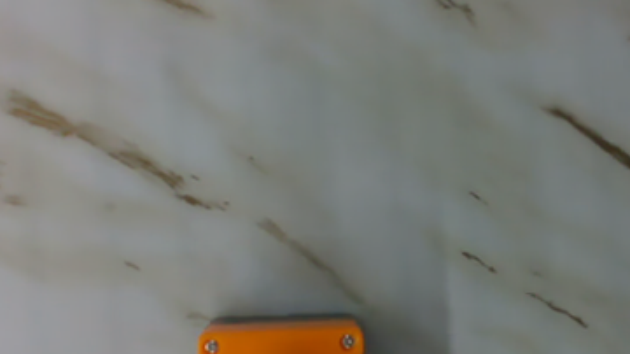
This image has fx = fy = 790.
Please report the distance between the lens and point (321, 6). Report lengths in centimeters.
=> 43.1 centimeters
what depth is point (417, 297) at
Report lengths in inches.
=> 16.8 inches
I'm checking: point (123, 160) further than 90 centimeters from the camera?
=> No
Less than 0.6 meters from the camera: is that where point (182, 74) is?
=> Yes
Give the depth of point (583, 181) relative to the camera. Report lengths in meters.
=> 0.433 meters
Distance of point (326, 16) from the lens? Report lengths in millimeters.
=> 431 millimeters
